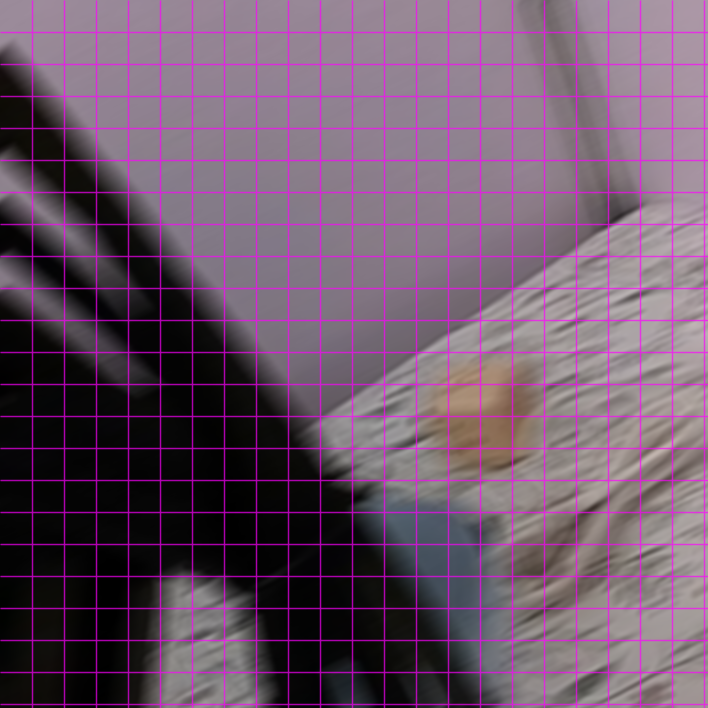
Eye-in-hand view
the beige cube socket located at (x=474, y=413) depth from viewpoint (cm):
59.6
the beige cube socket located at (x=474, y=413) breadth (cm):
7.4
